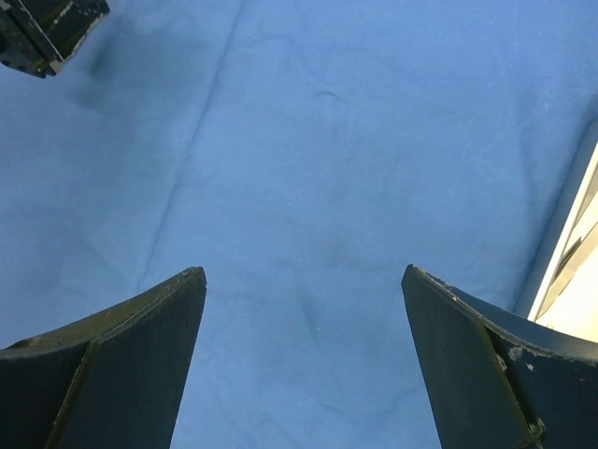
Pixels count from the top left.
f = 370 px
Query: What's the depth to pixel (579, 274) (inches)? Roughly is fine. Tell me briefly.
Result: The distance from the camera to pixel (579, 274) is 10in.
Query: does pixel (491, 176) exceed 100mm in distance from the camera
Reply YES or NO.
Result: YES
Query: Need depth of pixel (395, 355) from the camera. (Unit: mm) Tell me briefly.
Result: Pixel (395, 355) lies at roughly 285mm from the camera.
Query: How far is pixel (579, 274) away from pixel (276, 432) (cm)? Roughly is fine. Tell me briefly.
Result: In the real scene, pixel (579, 274) and pixel (276, 432) are separated by 26cm, point to point.
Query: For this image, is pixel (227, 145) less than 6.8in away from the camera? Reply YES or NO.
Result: NO
